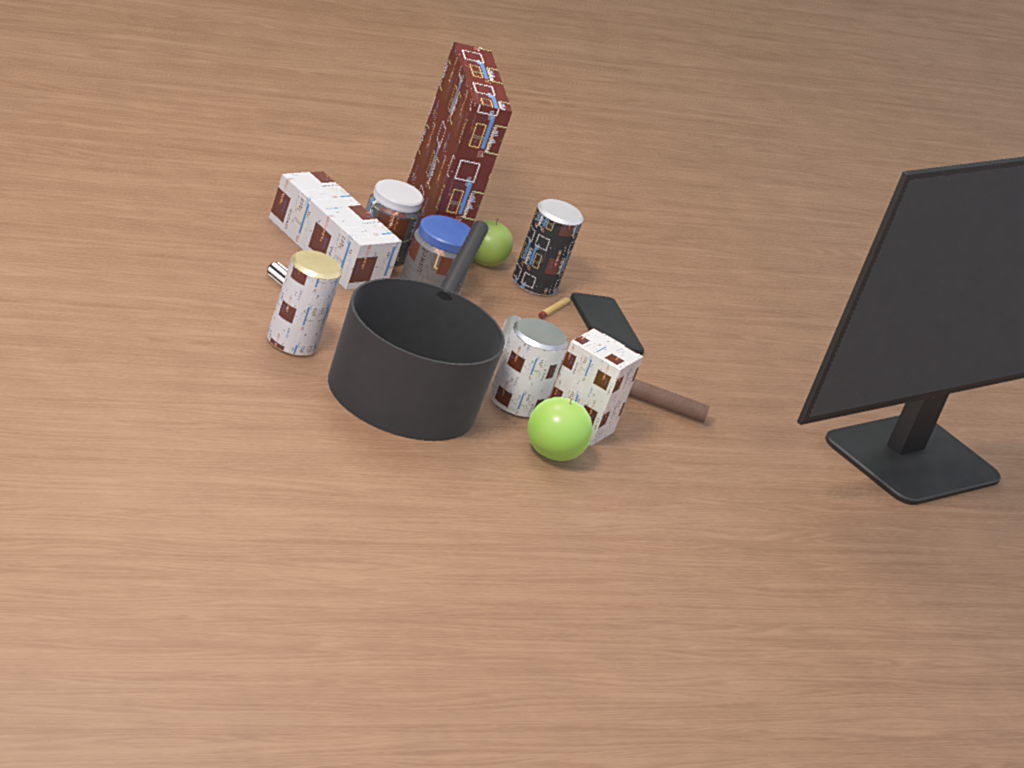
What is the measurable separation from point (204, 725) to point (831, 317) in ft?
5.19

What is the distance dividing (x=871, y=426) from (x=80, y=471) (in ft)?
3.93

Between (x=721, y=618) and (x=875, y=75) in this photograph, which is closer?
(x=721, y=618)

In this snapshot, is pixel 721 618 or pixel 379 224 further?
pixel 379 224

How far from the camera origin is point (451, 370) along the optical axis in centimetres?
355.7

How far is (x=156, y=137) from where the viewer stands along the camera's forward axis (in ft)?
13.43

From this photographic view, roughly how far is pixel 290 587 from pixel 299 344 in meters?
0.51

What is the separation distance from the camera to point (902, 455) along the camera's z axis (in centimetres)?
395.4

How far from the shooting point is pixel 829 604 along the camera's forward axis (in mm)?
3577

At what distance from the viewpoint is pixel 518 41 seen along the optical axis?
4.81m

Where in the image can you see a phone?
(606, 319)

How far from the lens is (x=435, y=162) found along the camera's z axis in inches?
157.80

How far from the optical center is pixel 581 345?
12.120ft

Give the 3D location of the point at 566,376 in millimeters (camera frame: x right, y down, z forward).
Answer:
(69, -10, 3716)

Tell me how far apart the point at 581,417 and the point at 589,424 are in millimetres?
16

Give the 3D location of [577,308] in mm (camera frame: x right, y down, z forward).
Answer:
(90, -104, 4039)

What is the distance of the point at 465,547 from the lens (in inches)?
134.92

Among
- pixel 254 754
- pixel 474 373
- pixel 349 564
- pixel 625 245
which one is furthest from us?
pixel 625 245
